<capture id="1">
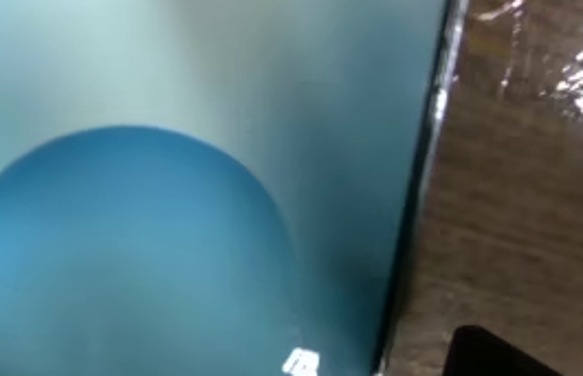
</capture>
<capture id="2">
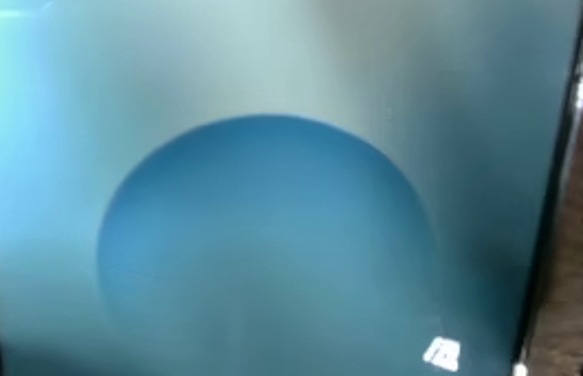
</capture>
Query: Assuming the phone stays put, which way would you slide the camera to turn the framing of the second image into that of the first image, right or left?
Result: right
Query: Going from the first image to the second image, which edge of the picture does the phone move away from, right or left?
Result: left
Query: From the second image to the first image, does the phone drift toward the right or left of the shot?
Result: left
